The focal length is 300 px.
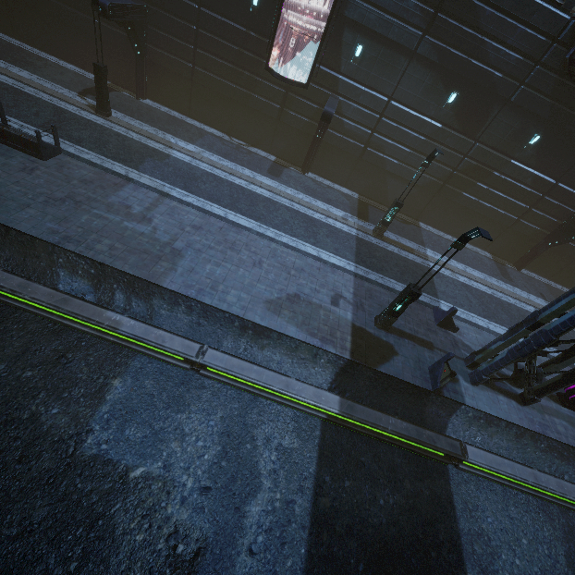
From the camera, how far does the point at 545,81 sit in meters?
15.9

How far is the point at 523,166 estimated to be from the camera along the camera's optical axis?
1865 cm

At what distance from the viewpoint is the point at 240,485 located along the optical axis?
8261 mm

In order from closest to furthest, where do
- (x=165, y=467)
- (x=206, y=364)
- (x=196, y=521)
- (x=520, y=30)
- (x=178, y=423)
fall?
1. (x=196, y=521)
2. (x=165, y=467)
3. (x=178, y=423)
4. (x=206, y=364)
5. (x=520, y=30)

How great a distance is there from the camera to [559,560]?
988 centimetres

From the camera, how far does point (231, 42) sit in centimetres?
1761

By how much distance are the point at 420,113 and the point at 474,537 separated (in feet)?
68.2

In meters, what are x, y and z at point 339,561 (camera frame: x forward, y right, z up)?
(7.87, 1.40, -7.37)

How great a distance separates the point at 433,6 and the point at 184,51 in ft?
45.7

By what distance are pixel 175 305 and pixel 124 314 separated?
5.42ft

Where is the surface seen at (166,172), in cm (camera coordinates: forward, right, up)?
(1537, -623, 594)

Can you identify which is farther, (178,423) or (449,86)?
(449,86)

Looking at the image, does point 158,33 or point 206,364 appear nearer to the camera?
point 206,364

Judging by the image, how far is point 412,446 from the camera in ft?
34.9

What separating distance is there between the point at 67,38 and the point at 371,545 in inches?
1199

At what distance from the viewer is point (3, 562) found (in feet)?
19.7

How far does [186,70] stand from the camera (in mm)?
18815

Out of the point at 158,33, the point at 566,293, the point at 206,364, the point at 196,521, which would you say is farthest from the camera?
the point at 158,33

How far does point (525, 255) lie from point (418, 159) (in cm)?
1136

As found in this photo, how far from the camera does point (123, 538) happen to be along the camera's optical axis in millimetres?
6806

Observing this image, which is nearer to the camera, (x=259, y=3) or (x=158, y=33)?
(x=259, y=3)

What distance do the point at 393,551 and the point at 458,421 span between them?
554cm

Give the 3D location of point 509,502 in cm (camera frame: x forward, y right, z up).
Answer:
(1069, 812, -785)
